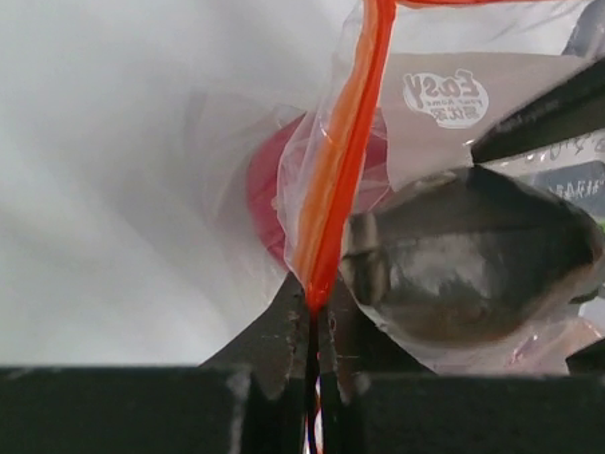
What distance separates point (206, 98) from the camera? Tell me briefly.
0.219 m.

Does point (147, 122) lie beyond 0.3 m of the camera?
Nope.

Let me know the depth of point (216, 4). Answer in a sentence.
The camera is 0.222 m from point (216, 4).

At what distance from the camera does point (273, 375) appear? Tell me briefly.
Maybe 0.077 m.

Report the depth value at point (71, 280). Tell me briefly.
Looks like 0.185 m.

